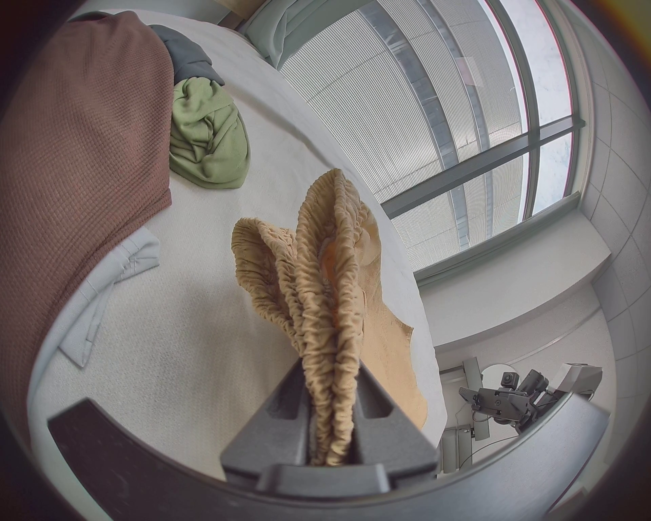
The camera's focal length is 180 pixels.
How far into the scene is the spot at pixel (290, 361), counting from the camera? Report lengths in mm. Approximately 139 millimeters.
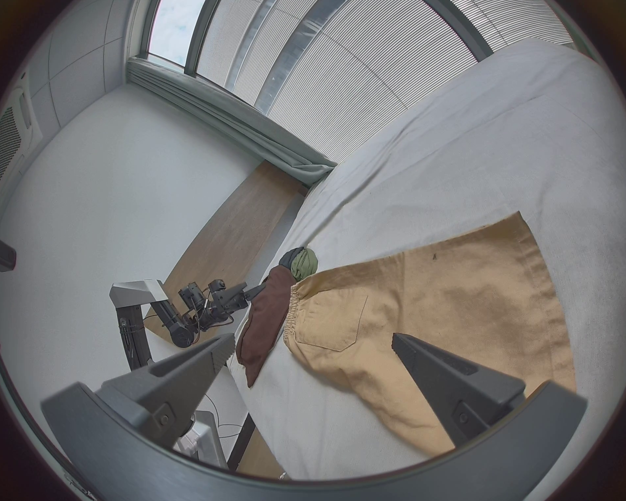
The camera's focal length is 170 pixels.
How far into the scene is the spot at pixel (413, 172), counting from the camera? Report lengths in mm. Approximately 384 millimeters.
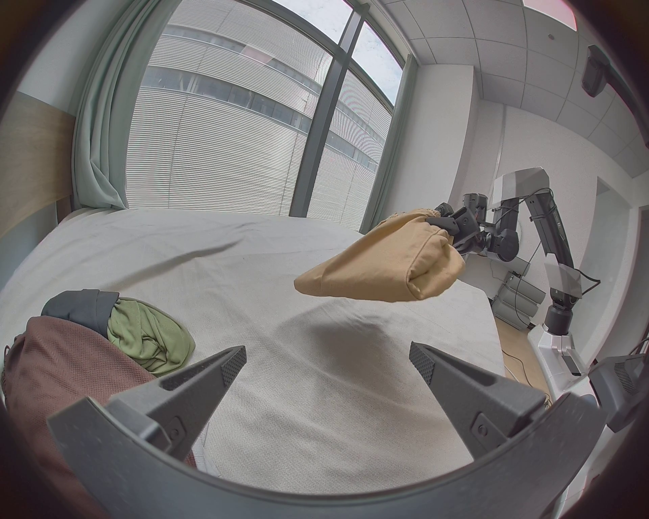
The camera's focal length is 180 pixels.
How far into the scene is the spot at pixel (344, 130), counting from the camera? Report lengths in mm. Approximately 1439 millimeters.
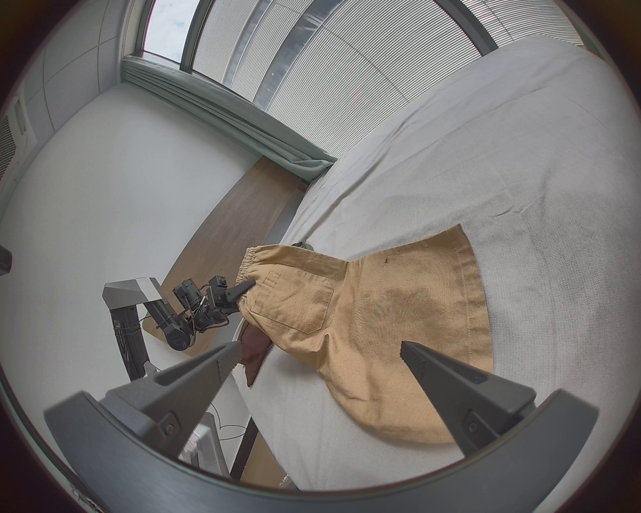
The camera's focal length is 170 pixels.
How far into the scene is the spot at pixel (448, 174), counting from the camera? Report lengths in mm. Approximately 261 millimeters.
